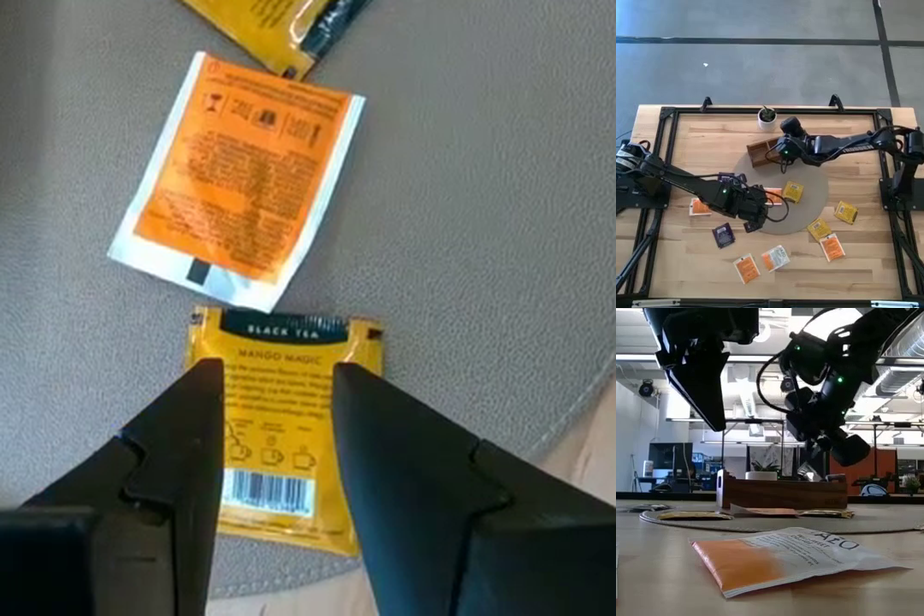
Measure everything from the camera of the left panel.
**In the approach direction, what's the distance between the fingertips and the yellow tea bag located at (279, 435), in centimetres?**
About 7.6 cm, forward only.

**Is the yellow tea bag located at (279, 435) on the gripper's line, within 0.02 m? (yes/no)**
no

